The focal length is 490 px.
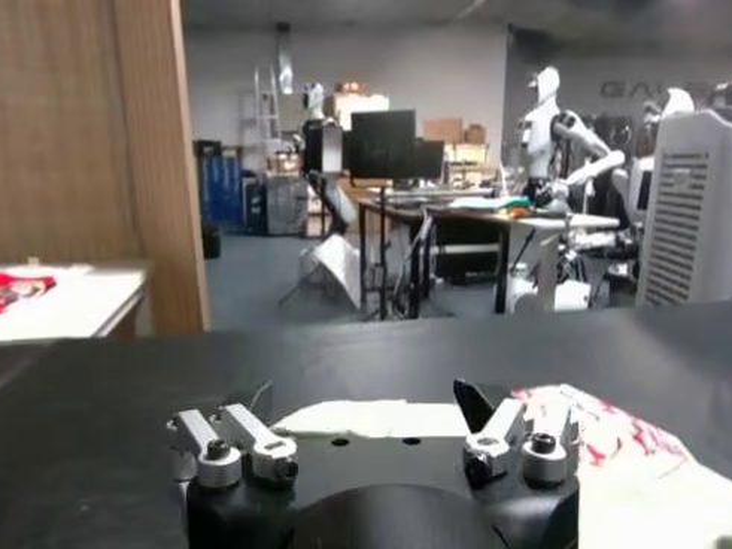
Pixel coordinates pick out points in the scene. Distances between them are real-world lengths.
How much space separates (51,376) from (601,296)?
135.37 inches

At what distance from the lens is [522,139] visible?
2.934 metres

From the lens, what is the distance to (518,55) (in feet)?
24.075

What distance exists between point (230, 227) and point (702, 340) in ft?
23.348

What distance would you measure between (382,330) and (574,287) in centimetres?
261.3

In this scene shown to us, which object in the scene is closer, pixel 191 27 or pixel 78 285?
pixel 78 285

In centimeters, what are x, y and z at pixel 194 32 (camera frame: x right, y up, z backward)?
(-247.1, 348.4, -693.1)

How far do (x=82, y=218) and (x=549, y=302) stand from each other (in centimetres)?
164.2

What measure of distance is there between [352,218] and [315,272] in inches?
21.71

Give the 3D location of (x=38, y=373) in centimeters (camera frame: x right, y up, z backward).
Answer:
(-37.8, -11.4, -54.5)

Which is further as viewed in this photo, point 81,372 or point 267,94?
point 267,94

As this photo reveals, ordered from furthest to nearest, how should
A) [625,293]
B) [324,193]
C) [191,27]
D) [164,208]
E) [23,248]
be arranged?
1. [191,27]
2. [324,193]
3. [625,293]
4. [23,248]
5. [164,208]

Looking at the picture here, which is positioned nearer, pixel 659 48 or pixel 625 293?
pixel 625 293

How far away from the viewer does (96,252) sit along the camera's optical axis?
137.7cm

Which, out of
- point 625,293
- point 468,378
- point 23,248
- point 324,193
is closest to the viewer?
point 468,378

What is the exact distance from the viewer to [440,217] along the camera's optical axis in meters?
2.296

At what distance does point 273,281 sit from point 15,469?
387.8 centimetres

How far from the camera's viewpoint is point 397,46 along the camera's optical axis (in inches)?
287.33

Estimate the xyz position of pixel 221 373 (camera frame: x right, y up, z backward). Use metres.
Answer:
(-0.165, -0.112, -0.550)

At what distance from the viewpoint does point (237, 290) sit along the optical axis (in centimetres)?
389.7

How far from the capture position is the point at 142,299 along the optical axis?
1.178m

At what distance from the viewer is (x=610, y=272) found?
3296mm

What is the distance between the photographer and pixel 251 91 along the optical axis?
286.27 inches
